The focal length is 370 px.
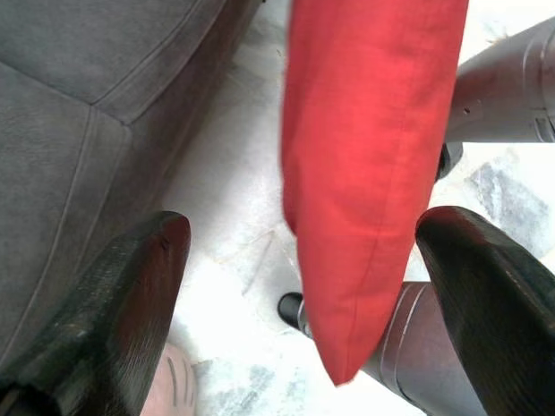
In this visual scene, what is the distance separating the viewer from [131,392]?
0.222 feet

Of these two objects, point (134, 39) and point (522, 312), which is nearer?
point (522, 312)

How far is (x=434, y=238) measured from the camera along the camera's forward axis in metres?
0.095

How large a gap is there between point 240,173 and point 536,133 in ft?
1.800

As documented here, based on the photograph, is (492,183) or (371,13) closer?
(371,13)

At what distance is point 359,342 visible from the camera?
8.31 inches

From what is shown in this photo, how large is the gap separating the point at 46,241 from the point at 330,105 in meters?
0.283

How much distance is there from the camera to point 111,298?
2.43 inches

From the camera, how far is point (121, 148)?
1.206 ft

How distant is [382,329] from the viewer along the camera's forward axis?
0.216m

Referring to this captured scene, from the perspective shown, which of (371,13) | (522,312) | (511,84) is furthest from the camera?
(511,84)

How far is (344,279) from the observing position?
0.199 metres

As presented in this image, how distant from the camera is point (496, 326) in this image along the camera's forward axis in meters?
0.069

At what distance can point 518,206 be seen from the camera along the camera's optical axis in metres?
0.793

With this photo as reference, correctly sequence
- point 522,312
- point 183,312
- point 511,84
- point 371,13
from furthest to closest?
point 183,312 → point 511,84 → point 371,13 → point 522,312

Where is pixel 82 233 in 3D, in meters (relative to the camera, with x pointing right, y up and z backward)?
(-0.186, -0.024, -0.348)

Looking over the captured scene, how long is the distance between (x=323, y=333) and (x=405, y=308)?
6.4cm

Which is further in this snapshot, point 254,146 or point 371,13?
point 254,146

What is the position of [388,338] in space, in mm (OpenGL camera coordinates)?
(74, -88, -245)

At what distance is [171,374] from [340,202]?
0.492 meters

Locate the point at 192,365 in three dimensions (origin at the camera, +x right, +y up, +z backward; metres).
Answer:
(-0.154, -0.286, -0.663)

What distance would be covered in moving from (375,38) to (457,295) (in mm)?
121
